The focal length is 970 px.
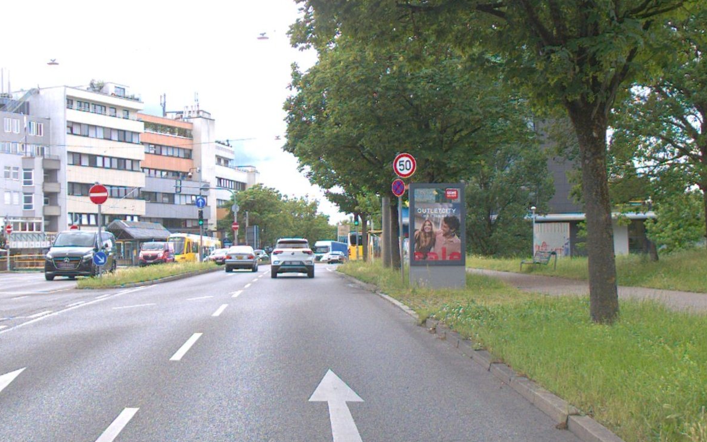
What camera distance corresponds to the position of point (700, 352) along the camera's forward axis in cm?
920

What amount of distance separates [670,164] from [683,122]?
6.79 feet

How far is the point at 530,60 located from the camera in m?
13.5

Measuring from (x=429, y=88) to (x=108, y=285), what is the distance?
35.7ft

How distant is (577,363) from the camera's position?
9.10m

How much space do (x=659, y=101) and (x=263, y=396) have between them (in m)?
21.7

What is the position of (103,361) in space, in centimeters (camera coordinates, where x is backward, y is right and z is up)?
(-1105, -287, -153)

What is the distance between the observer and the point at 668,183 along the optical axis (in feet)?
87.3

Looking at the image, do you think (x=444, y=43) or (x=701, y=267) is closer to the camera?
(x=444, y=43)

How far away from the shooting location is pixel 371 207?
45335 mm

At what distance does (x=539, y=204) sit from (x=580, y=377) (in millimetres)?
67876

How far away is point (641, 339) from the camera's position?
32.6ft

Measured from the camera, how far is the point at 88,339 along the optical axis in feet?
43.5

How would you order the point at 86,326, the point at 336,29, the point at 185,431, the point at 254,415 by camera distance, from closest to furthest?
the point at 185,431
the point at 254,415
the point at 336,29
the point at 86,326

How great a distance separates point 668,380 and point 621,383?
0.37 metres

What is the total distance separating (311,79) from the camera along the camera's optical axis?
112ft

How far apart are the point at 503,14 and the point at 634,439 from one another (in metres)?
8.32

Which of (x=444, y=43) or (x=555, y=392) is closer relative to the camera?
(x=555, y=392)

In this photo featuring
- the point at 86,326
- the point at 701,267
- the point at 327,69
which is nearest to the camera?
the point at 86,326

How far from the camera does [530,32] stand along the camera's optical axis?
13439mm

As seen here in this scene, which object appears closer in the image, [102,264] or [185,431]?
[185,431]

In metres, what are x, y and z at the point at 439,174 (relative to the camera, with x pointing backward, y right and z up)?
(-27.84, 2.46, 1.26)

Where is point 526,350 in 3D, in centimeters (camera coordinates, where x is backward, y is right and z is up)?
(-1037, 183, -130)
